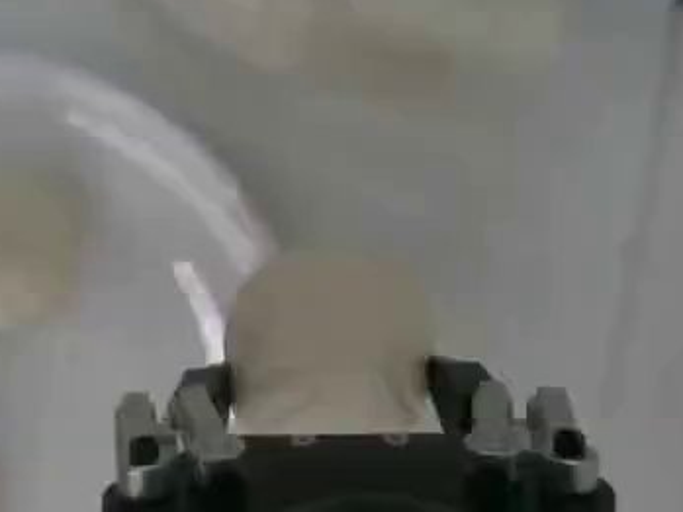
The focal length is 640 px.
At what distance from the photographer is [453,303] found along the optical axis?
0.405m

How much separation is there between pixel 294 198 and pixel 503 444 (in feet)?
0.823

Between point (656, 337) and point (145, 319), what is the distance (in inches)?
13.81

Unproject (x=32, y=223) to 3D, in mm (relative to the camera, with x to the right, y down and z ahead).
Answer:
(-157, -16, 314)

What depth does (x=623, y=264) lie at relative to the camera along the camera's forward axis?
456 mm

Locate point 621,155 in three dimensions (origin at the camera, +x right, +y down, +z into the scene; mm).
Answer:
(197, -72, 459)

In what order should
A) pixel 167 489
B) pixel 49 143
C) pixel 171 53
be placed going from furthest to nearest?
pixel 171 53
pixel 49 143
pixel 167 489

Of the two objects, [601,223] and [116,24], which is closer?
[116,24]

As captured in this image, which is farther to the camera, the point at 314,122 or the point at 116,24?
the point at 314,122

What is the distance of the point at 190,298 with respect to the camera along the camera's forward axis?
0.338 m

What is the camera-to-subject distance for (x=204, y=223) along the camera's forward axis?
1.095 ft

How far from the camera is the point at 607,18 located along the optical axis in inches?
18.07

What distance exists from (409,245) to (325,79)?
11.3cm

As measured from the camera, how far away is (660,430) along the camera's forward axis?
18.19 inches

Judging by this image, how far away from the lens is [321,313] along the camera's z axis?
0.699 feet

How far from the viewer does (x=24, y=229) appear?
1.025ft

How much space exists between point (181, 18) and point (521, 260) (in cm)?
25.8

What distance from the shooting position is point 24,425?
1.030 feet

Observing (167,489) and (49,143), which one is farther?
(49,143)

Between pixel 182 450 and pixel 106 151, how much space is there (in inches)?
8.97

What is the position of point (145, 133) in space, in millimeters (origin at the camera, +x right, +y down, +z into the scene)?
(-100, -63, 318)

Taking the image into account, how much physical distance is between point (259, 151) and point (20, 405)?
0.184 meters

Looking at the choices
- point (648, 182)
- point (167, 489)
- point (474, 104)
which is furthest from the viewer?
point (648, 182)
